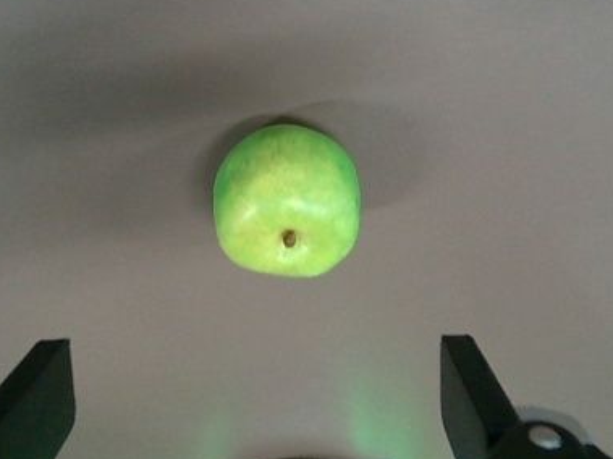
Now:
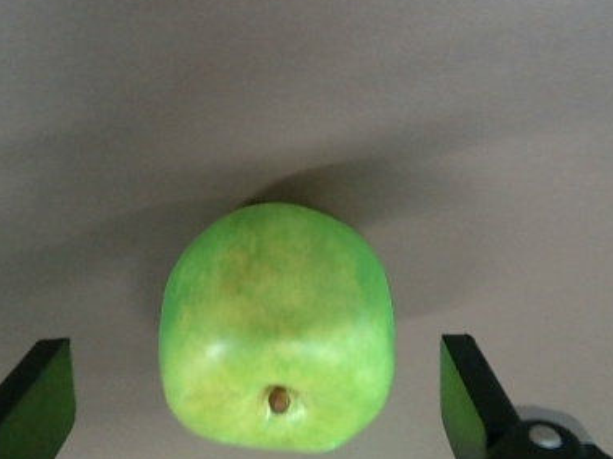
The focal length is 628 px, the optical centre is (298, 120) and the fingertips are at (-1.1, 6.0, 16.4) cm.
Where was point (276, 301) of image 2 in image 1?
[289, 177]
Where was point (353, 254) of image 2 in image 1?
[335, 153]
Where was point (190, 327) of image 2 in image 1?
[237, 193]
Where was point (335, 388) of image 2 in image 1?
[323, 230]
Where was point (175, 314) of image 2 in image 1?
[227, 187]
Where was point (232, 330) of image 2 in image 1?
[263, 193]
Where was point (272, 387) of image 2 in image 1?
[286, 230]
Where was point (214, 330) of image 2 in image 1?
[252, 194]
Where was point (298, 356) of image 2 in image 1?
[302, 209]
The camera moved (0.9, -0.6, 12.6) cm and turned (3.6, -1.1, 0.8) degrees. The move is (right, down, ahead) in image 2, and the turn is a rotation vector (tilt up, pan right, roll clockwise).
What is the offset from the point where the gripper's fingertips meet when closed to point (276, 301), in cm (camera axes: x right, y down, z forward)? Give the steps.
Same point in image 1: (289, 177)
Lens distortion: small
Without the rotation = (289, 177) rotated by (-3.6, 1.1, -0.8) degrees = (302, 217)
Shift in y = 217 - 301 = -84 px
Pixels from centre = 217 - 120 = 97 px
Depth = (focal length * move down - pixels from centre * move ahead) / shift = (628 * (-0.6) - 97 * 12.6) / (-84) = (-376.8 - 1222.2) / (-84) = -1599 / (-84) = 19.0 cm
Right of the camera = (x - centre x) * depth / focal length = (276 - 298) * 19.0 / 628 = -0.7 cm
Down from the camera = (y - centre y) * depth / focal length = (301 - 120) * 19.0 / 628 = 5.5 cm
From the fingertips = (right, down, depth) - fingertips = (-0.7, 5.5, 19.0) - (-1.1, 6.0, 16.4) = (0.4, -0.5, 2.6) cm
Between the fingers? no
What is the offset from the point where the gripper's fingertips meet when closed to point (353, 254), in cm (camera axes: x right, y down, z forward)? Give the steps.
Same point in image 1: (335, 153)
Lens distortion: small
Without the rotation = (335, 153) rotated by (-3.6, 1.1, -0.8) degrees = (348, 192)
Shift in y = 192 - 254 = -62 px
Pixels from centre = 192 - 120 = 72 px
Depth = (focal length * move down - pixels from centre * move ahead) / shift = (628 * (-0.6) - 72 * 12.6) / (-62) = (-376.8 - 907.2) / (-62) = -1284 / (-62) = 20.7 cm
Right of the camera = (x - centre x) * depth / focal length = (353 - 298) * 20.7 / 628 = 1.8 cm
Down from the camera = (y - centre y) * depth / focal length = (254 - 120) * 20.7 / 628 = 4.4 cm
From the fingertips = (right, down, depth) - fingertips = (1.8, 4.4, 20.7) - (-1.1, 6.0, 16.4) = (2.9, -1.6, 4.3) cm
Between the fingers? no
